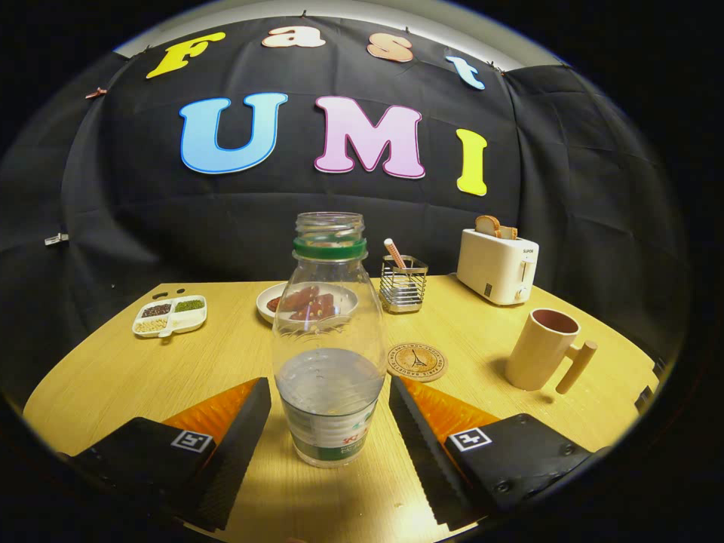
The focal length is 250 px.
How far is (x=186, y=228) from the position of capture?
560 millimetres

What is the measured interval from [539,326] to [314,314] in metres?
0.28

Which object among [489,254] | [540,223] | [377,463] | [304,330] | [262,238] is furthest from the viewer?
[540,223]

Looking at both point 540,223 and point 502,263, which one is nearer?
point 502,263

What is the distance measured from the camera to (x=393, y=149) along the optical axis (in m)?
0.69

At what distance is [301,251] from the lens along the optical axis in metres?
0.10

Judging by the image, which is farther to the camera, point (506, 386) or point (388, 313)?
point (388, 313)

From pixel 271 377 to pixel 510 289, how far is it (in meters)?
0.54

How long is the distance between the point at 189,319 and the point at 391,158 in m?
0.73

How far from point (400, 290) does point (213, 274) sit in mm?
529

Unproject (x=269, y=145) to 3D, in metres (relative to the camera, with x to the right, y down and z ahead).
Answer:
(-0.241, -0.402, 0.562)

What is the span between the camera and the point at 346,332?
10.1 cm

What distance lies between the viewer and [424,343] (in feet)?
1.23

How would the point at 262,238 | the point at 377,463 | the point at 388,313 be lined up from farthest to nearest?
the point at 262,238
the point at 388,313
the point at 377,463

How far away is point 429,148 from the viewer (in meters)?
0.73

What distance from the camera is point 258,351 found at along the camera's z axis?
0.33m

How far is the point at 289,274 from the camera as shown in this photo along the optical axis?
0.70 meters

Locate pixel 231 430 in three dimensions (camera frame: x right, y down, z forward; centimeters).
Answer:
(-5.5, 7.9, 7.4)

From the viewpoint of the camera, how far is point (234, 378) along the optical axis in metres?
0.26

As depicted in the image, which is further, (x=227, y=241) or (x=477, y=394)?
(x=227, y=241)

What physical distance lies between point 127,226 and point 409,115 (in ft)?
3.28

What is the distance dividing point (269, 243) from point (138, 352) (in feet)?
1.57

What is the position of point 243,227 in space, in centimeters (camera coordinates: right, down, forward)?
(-32.3, -14.3, 61.4)
